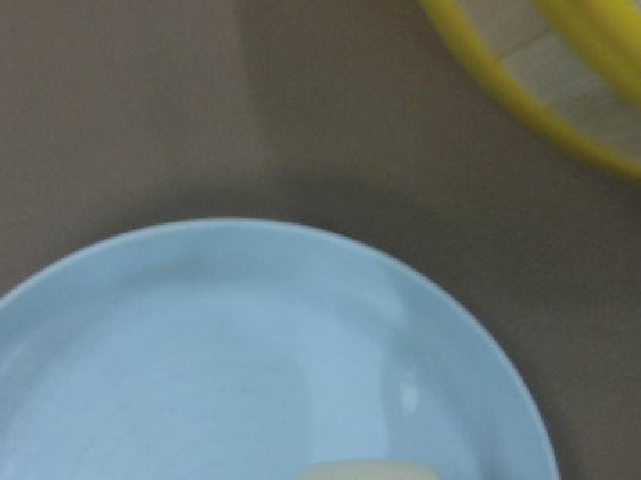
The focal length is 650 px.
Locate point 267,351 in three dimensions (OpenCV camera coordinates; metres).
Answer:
(-0.015, 0.032, 0.185)

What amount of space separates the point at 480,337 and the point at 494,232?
3.5 cm

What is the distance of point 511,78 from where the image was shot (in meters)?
0.17

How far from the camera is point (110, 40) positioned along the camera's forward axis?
7.09 inches

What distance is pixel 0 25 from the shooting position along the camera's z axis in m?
0.18

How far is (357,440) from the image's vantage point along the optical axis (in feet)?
0.62

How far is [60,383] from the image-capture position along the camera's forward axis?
0.18 m

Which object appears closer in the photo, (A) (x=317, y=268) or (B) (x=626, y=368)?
(A) (x=317, y=268)

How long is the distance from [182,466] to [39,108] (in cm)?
10.9

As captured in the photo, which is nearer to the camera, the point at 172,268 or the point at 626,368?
the point at 172,268

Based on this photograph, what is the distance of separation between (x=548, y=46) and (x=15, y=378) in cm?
16.0

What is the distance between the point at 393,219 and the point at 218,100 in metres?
0.06

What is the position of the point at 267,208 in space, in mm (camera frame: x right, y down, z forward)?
(-15, -9, 186)

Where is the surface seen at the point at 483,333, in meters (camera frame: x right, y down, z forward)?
(0.044, 0.025, 0.173)

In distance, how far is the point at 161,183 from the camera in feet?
0.60

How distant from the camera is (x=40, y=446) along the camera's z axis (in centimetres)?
18.2

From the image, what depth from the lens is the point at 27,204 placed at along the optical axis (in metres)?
0.18

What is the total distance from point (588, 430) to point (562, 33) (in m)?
0.12

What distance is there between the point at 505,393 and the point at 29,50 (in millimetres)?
162

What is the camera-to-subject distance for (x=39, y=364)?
17.8 cm
